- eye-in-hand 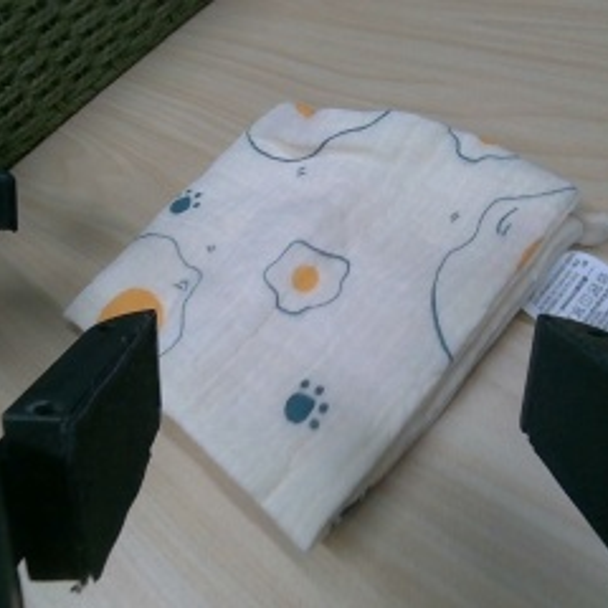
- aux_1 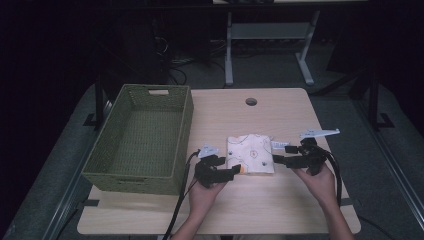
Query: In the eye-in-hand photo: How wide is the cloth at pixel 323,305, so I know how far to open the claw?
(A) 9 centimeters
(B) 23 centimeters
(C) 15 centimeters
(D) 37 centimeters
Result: C
